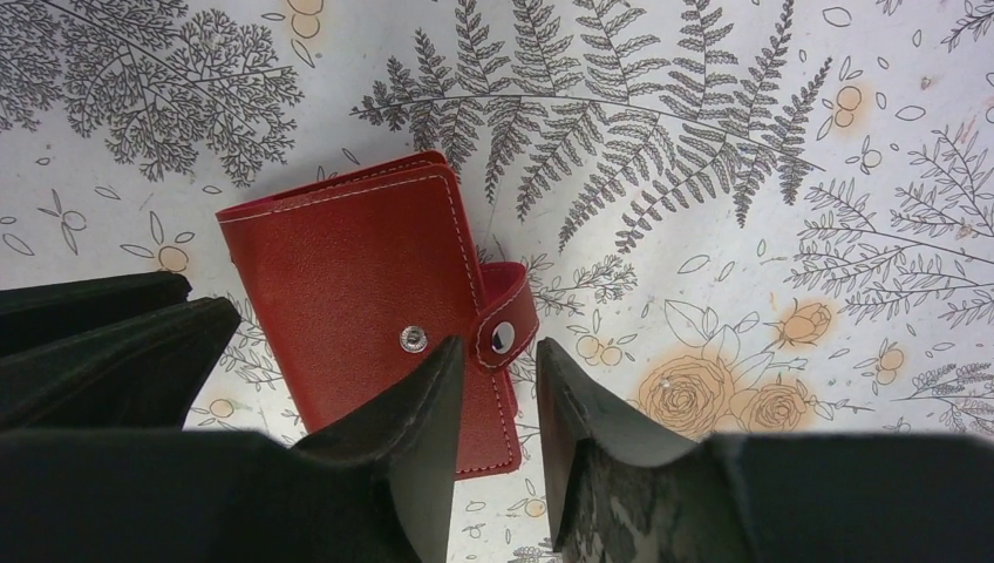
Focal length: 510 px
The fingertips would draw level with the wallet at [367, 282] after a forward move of 20 mm.
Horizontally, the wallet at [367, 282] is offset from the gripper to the left.
